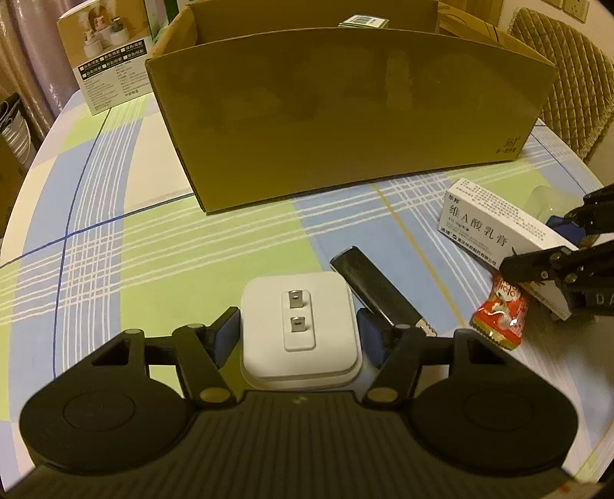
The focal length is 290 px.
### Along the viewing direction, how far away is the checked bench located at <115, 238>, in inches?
8.2 in

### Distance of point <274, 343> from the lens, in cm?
12.9 cm

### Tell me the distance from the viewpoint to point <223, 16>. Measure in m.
0.243 m

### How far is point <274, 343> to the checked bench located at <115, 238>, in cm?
17.3 cm

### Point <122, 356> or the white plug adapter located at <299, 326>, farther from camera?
the white plug adapter located at <299, 326>

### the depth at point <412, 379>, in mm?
67 mm

